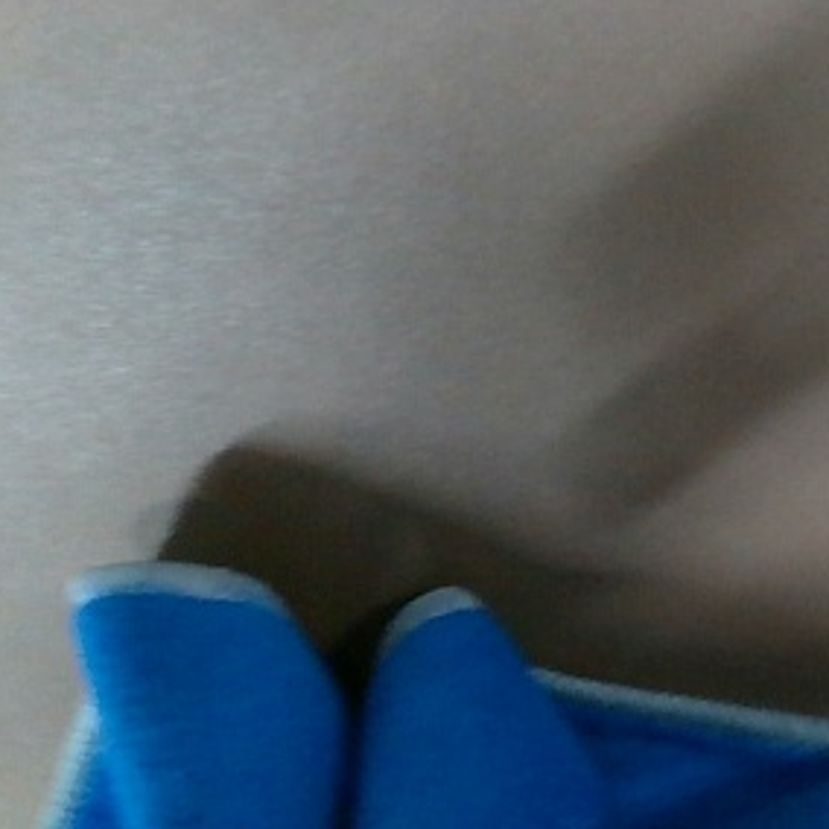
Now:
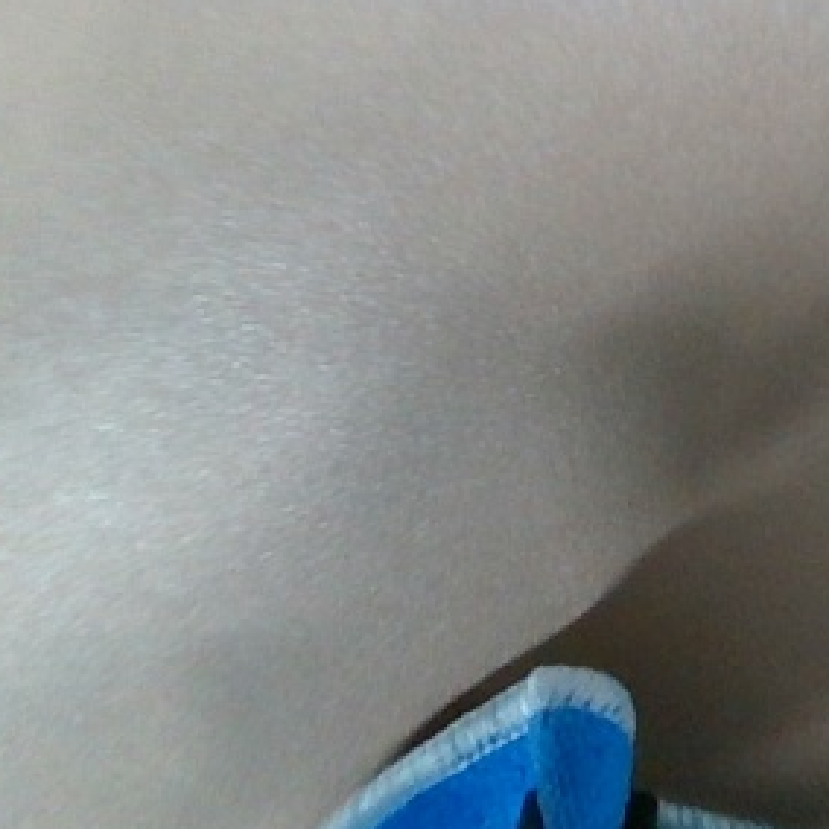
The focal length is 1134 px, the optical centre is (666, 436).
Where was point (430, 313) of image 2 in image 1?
[227, 204]
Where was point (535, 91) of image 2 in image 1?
[301, 15]
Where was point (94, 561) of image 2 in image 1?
out of view
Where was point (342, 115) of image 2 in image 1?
[138, 29]
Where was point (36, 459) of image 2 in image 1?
out of view
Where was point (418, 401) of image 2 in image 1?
[223, 279]
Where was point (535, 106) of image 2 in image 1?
[302, 28]
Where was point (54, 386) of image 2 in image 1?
out of view
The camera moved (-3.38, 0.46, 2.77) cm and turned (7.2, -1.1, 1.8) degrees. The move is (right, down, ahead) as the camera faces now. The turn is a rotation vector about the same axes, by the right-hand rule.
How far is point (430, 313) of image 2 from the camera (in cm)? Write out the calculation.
Match in image 1: (227, 204)
Lens distortion: small
Without the rotation = (227, 204) rotated by (-7.2, 1.1, -1.8) degrees = (254, 364)
Parallax in x = 254 - 430 = -176 px
Pixels from centre = 254 - 666 = -412 px
Depth = (focal length · move right - pixels from centre · move ahead) / parallax = (1134 · (-3.38) - (-412) · 2.77) / (-176) = (-3832.92 - (-1141.24)) / (-176) = -2691.68 / (-176) = 15.3 cm
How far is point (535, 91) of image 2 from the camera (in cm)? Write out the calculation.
Match in image 1: (301, 15)
Lens distortion: small
Without the rotation = (301, 15) rotated by (-7.2, 1.1, -1.8) degrees = (327, 183)
Parallax in x = 327 - 535 = -208 px
Pixels from centre = 327 - 666 = -339 px
Depth = (focal length · move right - pixels from centre · move ahead) / parallax = (1134 · (-3.38) - (-339) · 2.77) / (-208) = (-3832.92 - (-939.03)) / (-208) = -2893.89 / (-208) = 13.9 cm
